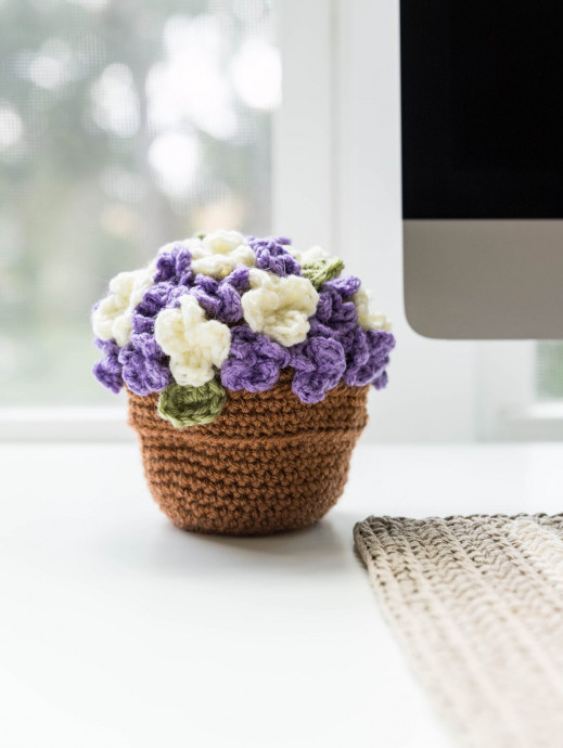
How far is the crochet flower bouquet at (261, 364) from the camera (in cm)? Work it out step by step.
Edges: (231, 230), (233, 535)
Physical size ≈ 17.5 cm
Size in pixels = sqrt((233 - 231)^2 + (535 - 230)^2) = 305 px
Focal length ≈ 740 px
Depth = focal length * physical size / size in pixels = 740 * 17.5 / 305 = 42.5 cm
